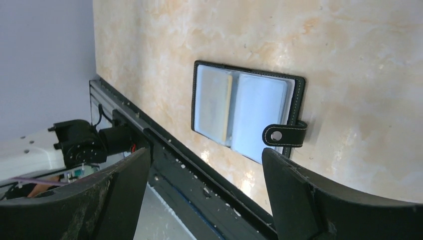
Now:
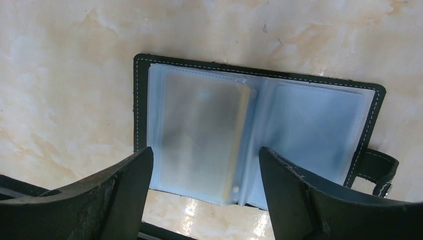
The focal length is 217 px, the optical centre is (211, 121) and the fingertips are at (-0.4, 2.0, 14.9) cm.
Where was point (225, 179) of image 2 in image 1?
[223, 129]
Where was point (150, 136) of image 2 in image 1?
[196, 101]
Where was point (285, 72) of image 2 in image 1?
[250, 69]
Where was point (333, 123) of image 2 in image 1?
[272, 100]
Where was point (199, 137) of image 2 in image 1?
[213, 103]
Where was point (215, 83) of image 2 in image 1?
[220, 74]
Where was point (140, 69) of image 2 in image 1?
[195, 67]
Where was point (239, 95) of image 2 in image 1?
[227, 80]
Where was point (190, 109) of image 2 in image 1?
[210, 88]
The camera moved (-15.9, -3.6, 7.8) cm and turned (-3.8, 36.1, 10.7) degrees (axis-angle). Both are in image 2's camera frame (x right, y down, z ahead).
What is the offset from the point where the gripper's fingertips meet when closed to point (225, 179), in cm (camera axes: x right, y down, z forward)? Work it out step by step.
In image 1: (223, 129)
Lens distortion: small
Corrected for the turn = (223, 129) rotated by (3.8, -36.1, -10.7) degrees = (72, 126)
Disparity in x = 72 - 225 = -153 px
Pixels from centre = 72 - 211 = -139 px
Depth = (focal length · move right - pixels from centre · move ahead) / disparity = (217 · (-15.9) - (-139) · 7.8) / (-153) = (-3450.3 - (-1084.2)) / (-153) = -2366.1 / (-153) = 15.5 cm
Right of the camera = (x - centre x) · depth / focal length = (225 - 211) · 15.5 / 217 = 1.0 cm
Down from the camera = (y - centre y) · depth / focal length = (179 - 121) · 15.5 / 217 = 4.1 cm
From the fingertips = (right, down, depth) - fingertips = (1.0, 4.1, 15.5) - (-0.4, 2.0, 14.9) = (1.4, 2.1, 0.6) cm
Would the fingertips close on that exact spot? maybe
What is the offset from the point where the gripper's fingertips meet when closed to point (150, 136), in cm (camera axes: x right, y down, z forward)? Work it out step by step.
In image 1: (196, 101)
Lens distortion: small
Corrected for the turn = (196, 101) rotated by (3.8, -36.1, -10.7) degrees = (21, 97)
Disparity in x = 21 - 150 = -129 px
Pixels from centre = 21 - 211 = -190 px
Depth = (focal length · move right - pixels from centre · move ahead) / disparity = (217 · (-15.9) - (-190) · 7.8) / (-129) = (-3450.3 - (-1482)) / (-129) = -1968.3 / (-129) = 15.3 cm
Right of the camera = (x - centre x) · depth / focal length = (150 - 211) · 15.3 / 217 = -4.3 cm
Down from the camera = (y - centre y) · depth / focal length = (136 - 121) · 15.3 / 217 = 1.1 cm
From the fingertips = (right, down, depth) - fingertips = (-4.3, 1.1, 15.3) - (-0.4, 2.0, 14.9) = (-3.9, -0.9, 0.4) cm
Would the fingertips close on that exact spot? maybe
